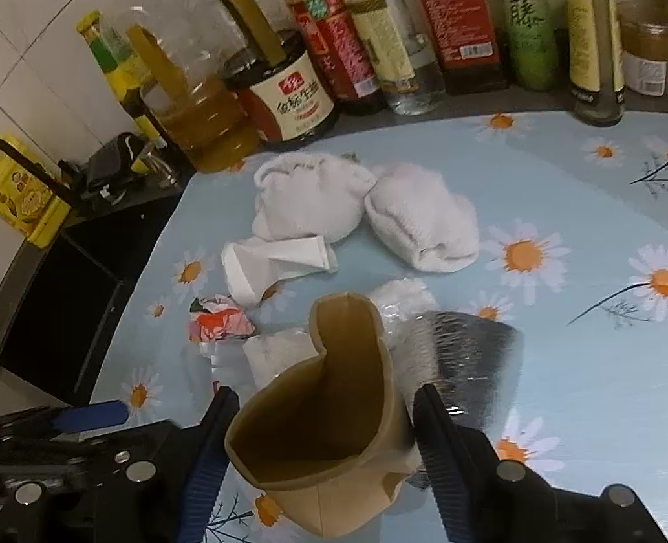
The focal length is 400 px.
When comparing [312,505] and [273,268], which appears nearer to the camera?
[312,505]

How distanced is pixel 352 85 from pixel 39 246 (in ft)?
2.242

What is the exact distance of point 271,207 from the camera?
0.934ft

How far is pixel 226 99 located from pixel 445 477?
44.6 centimetres

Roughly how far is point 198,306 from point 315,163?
5.50 inches

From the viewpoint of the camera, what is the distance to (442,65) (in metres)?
0.354

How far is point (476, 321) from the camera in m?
0.185

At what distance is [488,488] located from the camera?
6.9 cm

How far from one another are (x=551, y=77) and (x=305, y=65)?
0.824 feet

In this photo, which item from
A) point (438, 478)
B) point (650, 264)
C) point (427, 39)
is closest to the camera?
point (438, 478)

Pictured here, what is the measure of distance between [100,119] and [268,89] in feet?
1.385

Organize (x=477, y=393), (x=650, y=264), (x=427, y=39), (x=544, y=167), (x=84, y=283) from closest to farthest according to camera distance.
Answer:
(x=477, y=393) → (x=650, y=264) → (x=544, y=167) → (x=427, y=39) → (x=84, y=283)

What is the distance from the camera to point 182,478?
7.2cm

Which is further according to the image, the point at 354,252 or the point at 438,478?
the point at 354,252

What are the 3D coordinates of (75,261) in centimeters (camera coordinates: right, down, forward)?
(-52.8, -2.8, 69.0)

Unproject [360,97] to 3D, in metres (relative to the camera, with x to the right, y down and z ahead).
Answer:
(0.029, -0.188, 0.399)

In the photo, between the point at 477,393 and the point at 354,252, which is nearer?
the point at 477,393

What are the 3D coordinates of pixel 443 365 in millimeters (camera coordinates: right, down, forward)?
(51, 43, 177)

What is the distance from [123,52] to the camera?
40.9 centimetres

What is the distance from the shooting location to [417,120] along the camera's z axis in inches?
14.96

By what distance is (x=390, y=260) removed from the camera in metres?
0.295

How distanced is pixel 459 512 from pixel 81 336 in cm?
83.2

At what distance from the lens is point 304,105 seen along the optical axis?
392mm
